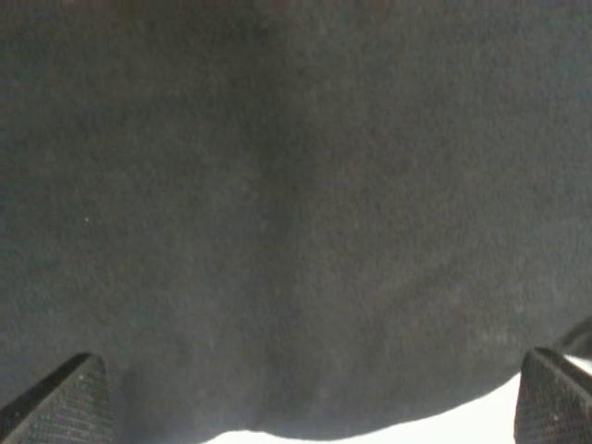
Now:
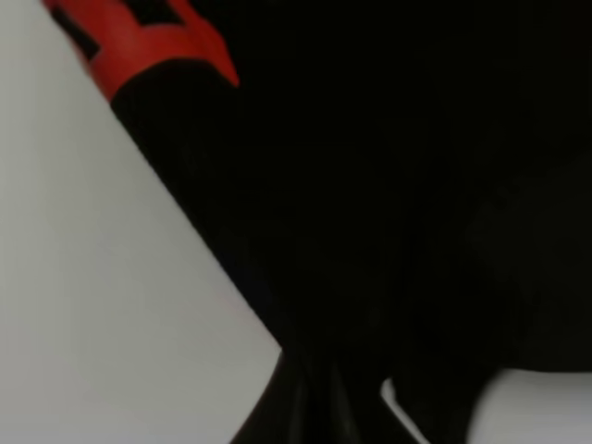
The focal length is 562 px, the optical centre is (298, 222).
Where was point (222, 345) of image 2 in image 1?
out of view
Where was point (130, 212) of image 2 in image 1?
out of view
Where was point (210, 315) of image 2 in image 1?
out of view
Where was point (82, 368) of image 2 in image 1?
out of view
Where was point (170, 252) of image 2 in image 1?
out of view
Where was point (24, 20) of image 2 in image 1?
out of view
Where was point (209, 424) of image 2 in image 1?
out of view
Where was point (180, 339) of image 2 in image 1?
out of view
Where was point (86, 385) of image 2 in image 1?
out of view
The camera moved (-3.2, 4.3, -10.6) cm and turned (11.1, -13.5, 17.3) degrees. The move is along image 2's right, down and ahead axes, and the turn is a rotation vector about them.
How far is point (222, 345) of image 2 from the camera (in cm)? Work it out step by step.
Match in image 1: out of view, so can't triangulate
Estimated depth: about 25.9 cm
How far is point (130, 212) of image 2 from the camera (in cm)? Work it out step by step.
Match in image 1: out of view, so can't triangulate
Estimated depth: about 24.0 cm
